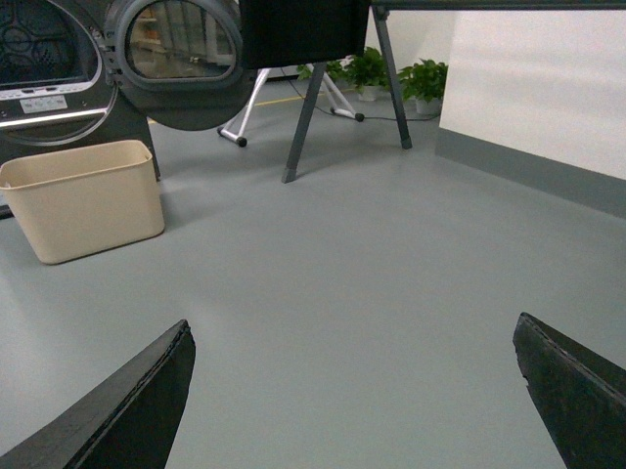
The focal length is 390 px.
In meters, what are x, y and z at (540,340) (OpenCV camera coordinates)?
(0.052, 0.023, 0.088)

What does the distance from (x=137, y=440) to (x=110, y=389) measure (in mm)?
11

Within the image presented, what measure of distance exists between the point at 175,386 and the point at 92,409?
0.021 meters

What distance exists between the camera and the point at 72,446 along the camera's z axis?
61 millimetres

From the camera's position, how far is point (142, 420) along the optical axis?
7.5 cm

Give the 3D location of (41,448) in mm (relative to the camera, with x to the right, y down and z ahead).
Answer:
(-43, 33, 61)

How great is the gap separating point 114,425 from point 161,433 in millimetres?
19

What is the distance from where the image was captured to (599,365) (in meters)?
0.077

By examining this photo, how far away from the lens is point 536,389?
90mm

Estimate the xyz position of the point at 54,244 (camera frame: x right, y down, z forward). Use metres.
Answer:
(-0.696, 0.015, 1.036)

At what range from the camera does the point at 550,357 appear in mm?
85

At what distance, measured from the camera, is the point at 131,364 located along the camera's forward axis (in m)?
0.081

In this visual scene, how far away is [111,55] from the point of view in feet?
3.846

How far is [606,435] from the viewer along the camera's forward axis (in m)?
0.072

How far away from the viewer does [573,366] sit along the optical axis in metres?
0.079
